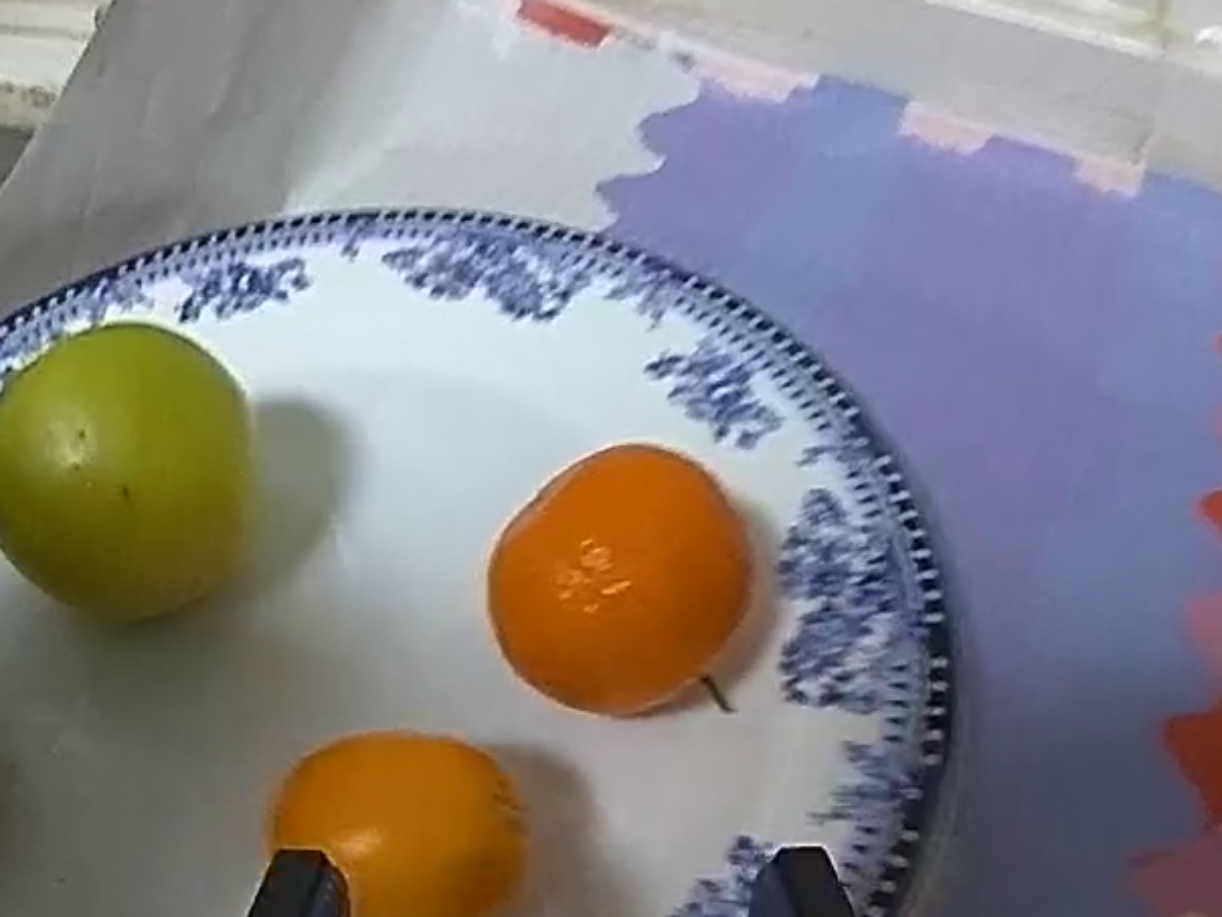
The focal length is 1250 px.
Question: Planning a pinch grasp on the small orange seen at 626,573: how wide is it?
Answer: 1.6 inches

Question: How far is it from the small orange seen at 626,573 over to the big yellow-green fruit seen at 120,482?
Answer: 3.1 inches

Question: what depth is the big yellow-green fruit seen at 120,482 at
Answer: 7.3 inches

